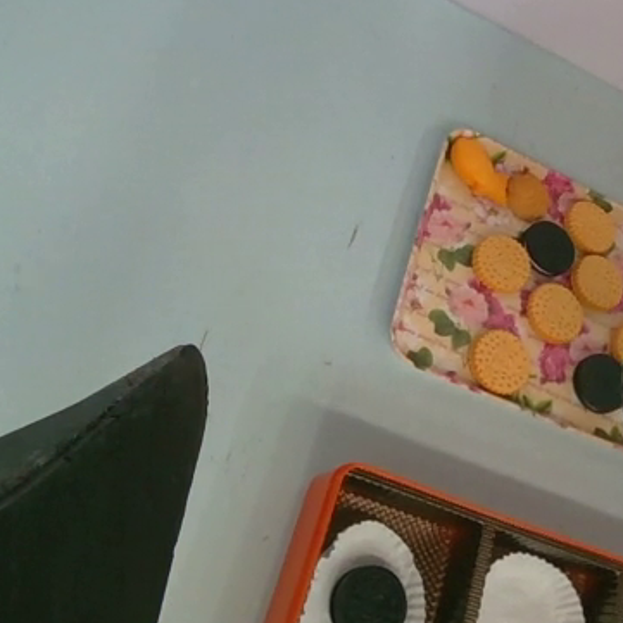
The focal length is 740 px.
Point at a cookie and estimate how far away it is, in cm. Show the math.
Position in the image: (554, 313)
Opposite edges: (555, 283), (555, 344)
Span in the image = 344 - 283 = 61 px
True span: about 4.8 cm
Depth = focal length * true span / span in the image = 740 * 4.8 / 61 = 58.2 cm
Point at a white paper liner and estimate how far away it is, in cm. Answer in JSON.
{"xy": [371, 546], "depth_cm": 46.1}
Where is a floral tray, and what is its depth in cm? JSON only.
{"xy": [428, 320], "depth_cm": 54.4}
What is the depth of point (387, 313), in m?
0.536
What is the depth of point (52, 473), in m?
0.087
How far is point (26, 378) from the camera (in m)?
0.426
